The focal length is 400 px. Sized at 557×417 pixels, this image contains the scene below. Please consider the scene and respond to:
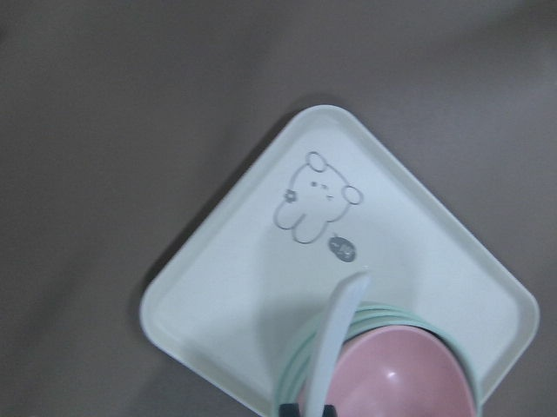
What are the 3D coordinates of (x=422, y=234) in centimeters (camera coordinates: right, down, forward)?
(12.6, 2.0, 35.6)

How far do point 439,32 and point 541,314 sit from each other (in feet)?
0.989

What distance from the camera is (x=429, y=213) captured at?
1.168ft

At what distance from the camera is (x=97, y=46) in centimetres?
26.5

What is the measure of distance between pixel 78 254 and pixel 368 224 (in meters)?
0.221

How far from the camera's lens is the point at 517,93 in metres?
0.374

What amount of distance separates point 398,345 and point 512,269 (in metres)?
0.189

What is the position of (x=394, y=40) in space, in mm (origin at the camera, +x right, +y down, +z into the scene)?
(94, -139, 330)

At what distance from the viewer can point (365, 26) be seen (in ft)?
1.054

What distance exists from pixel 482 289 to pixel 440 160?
0.133m

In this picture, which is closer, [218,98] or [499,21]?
[218,98]

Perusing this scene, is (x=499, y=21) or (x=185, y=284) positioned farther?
(x=499, y=21)

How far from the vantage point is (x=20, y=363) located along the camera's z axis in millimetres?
269

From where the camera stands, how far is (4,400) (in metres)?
0.269

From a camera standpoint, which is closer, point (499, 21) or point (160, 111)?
point (160, 111)

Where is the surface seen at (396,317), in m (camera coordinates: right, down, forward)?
(0.081, 0.074, 0.279)

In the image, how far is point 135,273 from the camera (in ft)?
0.939

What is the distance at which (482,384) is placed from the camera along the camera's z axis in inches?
15.53

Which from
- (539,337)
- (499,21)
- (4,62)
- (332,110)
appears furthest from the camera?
(539,337)

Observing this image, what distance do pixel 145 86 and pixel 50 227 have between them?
0.113m

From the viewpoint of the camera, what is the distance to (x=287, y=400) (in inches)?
10.06

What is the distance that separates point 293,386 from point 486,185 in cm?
25.6

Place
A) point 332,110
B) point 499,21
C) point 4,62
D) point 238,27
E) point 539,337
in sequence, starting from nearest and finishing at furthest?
point 4,62, point 238,27, point 332,110, point 499,21, point 539,337
